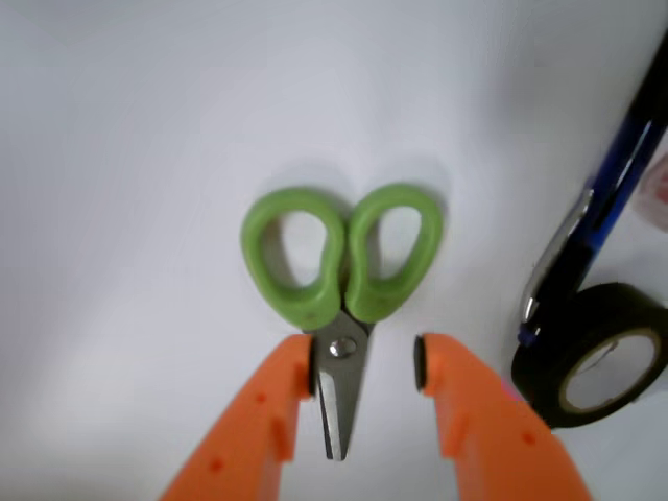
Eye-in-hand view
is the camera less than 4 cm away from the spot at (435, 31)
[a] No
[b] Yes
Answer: [a]
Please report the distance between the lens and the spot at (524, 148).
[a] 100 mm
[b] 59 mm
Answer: [a]
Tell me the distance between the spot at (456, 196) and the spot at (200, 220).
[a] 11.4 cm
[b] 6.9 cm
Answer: [b]
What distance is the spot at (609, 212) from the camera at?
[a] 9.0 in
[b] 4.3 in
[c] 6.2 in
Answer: [b]
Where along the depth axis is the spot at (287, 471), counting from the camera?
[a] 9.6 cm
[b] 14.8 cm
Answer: [b]
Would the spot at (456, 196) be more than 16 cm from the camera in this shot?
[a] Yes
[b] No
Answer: [b]
